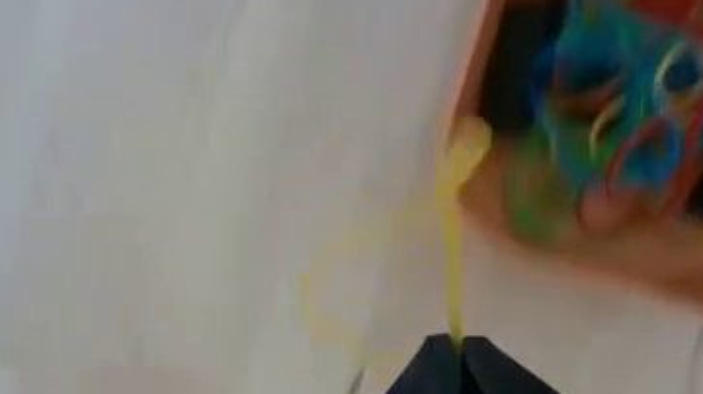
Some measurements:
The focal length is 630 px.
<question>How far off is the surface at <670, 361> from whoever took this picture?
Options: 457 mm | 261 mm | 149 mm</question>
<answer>261 mm</answer>
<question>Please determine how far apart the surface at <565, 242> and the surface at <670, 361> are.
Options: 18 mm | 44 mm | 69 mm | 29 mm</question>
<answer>69 mm</answer>
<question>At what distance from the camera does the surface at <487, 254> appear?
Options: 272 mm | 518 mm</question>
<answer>272 mm</answer>
